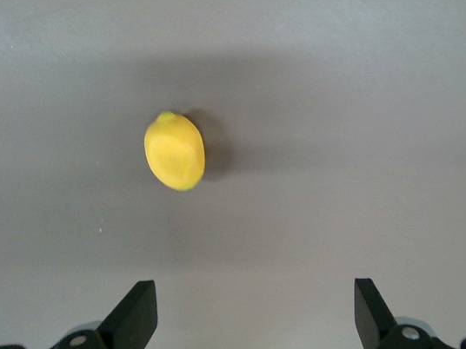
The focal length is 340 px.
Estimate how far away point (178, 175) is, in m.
0.373
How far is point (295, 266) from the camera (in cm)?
46.8
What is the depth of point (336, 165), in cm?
41.7
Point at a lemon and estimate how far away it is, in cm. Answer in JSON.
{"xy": [174, 146], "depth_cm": 36.0}
